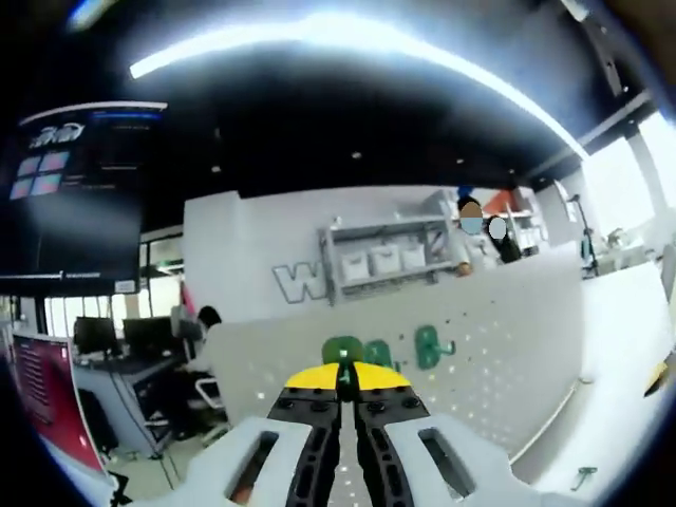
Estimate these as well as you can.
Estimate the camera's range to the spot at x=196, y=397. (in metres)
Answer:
1.218 m
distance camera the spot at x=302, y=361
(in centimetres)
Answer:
16.5 cm
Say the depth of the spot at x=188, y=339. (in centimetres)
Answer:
179.5 cm
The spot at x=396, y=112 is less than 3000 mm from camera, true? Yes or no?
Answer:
yes
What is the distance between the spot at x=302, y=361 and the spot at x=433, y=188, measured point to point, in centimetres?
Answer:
371.8 cm
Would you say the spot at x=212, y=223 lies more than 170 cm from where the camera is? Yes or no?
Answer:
yes
